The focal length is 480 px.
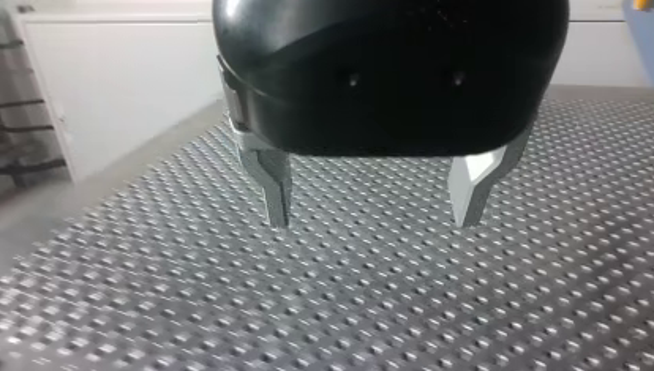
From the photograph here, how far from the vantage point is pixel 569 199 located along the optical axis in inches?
16.92

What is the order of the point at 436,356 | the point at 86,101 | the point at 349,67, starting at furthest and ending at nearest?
the point at 86,101, the point at 436,356, the point at 349,67

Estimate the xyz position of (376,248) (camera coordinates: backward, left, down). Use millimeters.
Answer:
(-375, -39, 50)

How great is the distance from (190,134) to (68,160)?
4.568ft

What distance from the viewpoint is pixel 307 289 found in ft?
1.095

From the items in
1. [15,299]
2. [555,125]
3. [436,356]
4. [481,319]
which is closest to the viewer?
[436,356]

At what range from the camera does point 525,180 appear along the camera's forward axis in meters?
0.466

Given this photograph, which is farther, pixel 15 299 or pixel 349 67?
pixel 15 299

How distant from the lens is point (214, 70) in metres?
1.431

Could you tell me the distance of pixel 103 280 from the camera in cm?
35.5

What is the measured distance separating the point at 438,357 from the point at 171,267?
0.681 ft

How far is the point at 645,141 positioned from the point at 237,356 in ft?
1.671

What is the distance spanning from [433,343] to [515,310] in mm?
64

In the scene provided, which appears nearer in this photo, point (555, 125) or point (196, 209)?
point (196, 209)

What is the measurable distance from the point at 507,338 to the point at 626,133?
400mm

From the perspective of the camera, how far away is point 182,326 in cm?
30.8

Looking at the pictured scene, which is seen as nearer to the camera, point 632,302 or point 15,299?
point 632,302

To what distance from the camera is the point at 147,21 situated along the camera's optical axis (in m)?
1.421

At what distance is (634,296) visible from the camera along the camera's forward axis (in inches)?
12.25

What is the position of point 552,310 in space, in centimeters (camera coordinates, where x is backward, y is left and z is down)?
(-30.5, -14.4, 8.0)

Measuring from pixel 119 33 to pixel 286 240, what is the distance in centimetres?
131.7

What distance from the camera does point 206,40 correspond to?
138.9 cm

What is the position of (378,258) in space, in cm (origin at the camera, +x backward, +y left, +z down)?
(-36.3, -3.9, 5.5)
